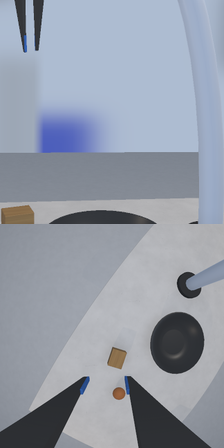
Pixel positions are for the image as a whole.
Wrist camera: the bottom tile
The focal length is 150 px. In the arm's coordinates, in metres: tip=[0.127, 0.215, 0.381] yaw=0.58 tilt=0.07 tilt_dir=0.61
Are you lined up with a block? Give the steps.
Block: pixel (116, 358)
Spot straight below the gripper: (106, 342)
Offset right in the image ≈ 0.028 m
Offset up in the image ≈ -0.041 m
Image right, in the arm's axes = (cos(yaw), sin(yaw)) = (cos(0.58), sin(0.58)) = (0.836, 0.548)
Image up, in the arm's axes = (-sin(yaw), cos(yaw)) = (-0.548, 0.836)
Move = offset right × image right + offset up × image up = 0.028 × (0.836, 0.548) + (-0.041) × (-0.548, 0.836) = (0.046, -0.019) m
Goal = tip + move = (0.127, 0.215) + (0.046, -0.019) = (0.173, 0.196) m
Length of the move = √(0.046² + (-0.019)²) = 0.050 m
Lined up (within 0.02 m)? 0.050 ≥ 0.02, so no
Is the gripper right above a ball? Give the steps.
Ball: pixel (118, 393)
Spot straight below the gripper: (106, 342)
Offset right in the image ≈ 0.031 m
Offset up in the image ≈ -0.150 m
Image right, in the arm's axes = (cos(yaw), sin(yaw)) = (cos(0.58), sin(0.58)) = (0.836, 0.548)
Image up, in the arm's axes = (-sin(yaw), cos(yaw)) = (-0.548, 0.836)
Move = offset right × image right + offset up × image up = 0.031 × (0.836, 0.548) + (-0.150) × (-0.548, 0.836) = (0.108, -0.108) m
Goal = tip + move = (0.127, 0.215) + (0.108, -0.108) = (0.235, 0.107) m
Length of the move = √(0.108² + (-0.108)²) = 0.153 m
Lined up (within 0.02 m)? 0.153 ≥ 0.02, so no
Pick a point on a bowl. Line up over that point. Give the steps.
Bowl: pixel (177, 342)
Spot straight below the gripper: (106, 342)
Offset right in the image ≈ 0.226 m
Offset up in the image ≈ -0.009 m
Image right, in the arm's axes = (cos(yaw), sin(yaw)) = (cos(0.58), sin(0.58)) = (0.836, 0.548)
Image up, in the arm's axes = (-sin(yaw), cos(yaw)) = (-0.548, 0.836)
Move = offset right × image right + offset up × image up = 0.226 × (0.836, 0.548) + (-0.009) × (-0.548, 0.836) = (0.194, 0.116) m
Goal = tip + move = (0.127, 0.215) + (0.194, 0.116) = (0.321, 0.331) m
Length of the move = √(0.194² + 0.116²) = 0.226 m
Lined up to begin with (within 0.02 m)? 0.226 ≥ 0.02, so no
